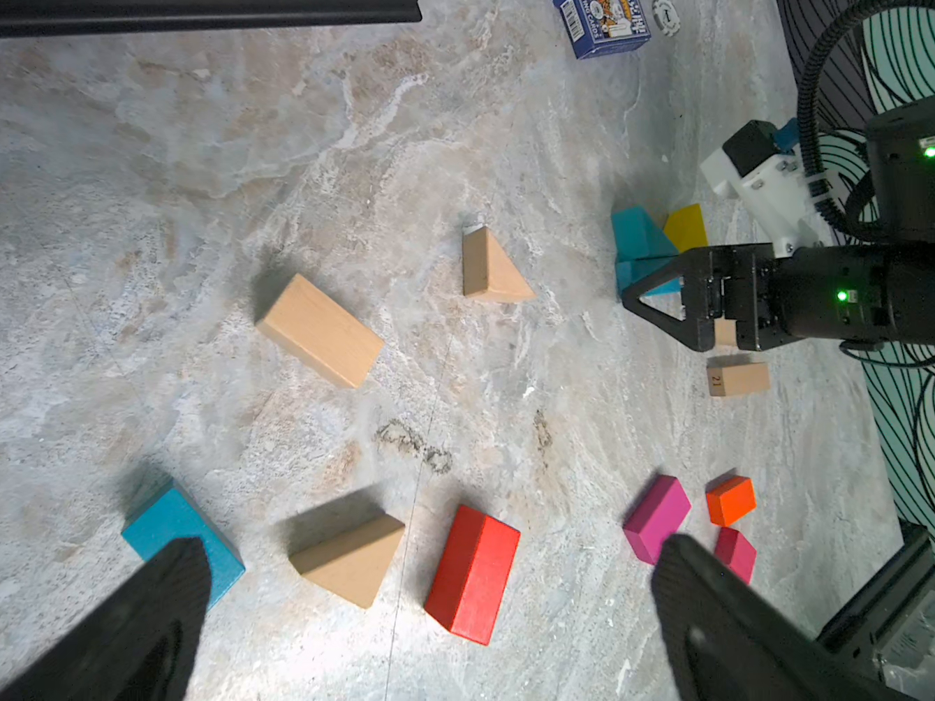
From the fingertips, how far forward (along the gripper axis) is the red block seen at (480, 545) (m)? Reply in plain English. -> Still 0.114 m.
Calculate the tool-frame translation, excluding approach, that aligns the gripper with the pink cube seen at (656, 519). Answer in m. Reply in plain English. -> To center the pink cube seen at (656, 519) on the tool axis, the gripper moves 0.173 m to the right and 0.215 m down.
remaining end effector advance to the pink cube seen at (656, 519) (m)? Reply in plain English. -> Looks like 0.180 m.
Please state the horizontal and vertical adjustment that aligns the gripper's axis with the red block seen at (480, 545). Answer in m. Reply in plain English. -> Go 0.030 m to the right and 0.152 m down.
